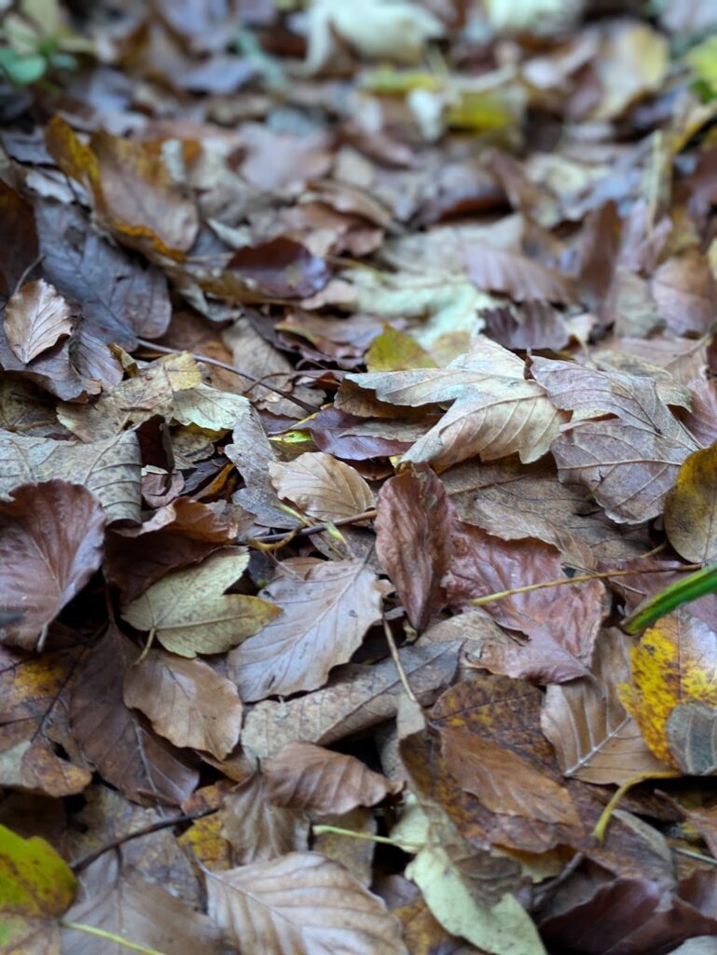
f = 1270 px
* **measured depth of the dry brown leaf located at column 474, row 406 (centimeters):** 57.2
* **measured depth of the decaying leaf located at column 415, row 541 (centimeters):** 53.4
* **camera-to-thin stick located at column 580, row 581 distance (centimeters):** 53.9
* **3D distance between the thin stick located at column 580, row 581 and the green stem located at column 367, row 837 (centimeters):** 14.3
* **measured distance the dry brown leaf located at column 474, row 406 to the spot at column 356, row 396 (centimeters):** 6.0
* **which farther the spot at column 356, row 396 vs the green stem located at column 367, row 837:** spot at column 356, row 396
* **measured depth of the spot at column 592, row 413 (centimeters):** 57.8
